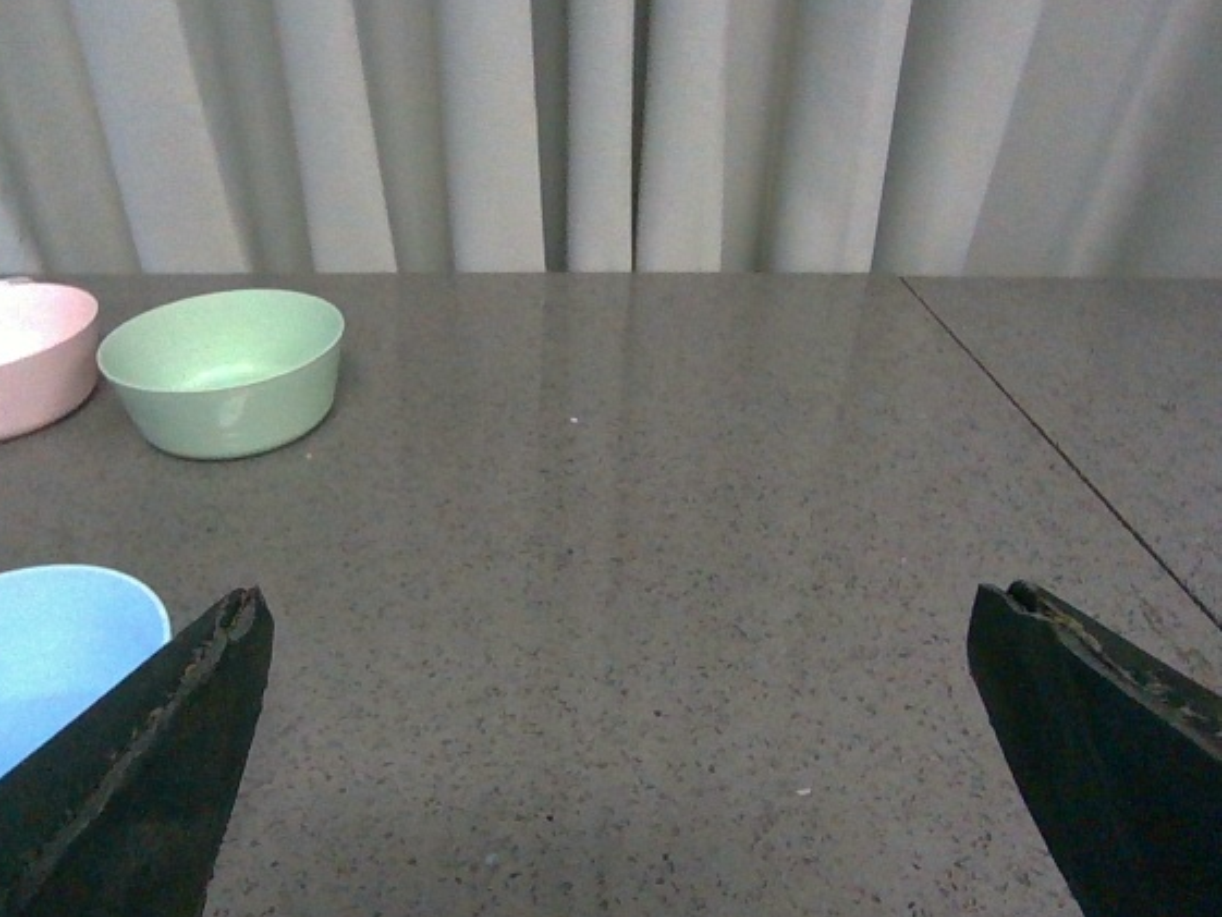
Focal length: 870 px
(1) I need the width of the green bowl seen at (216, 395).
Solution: 108 mm
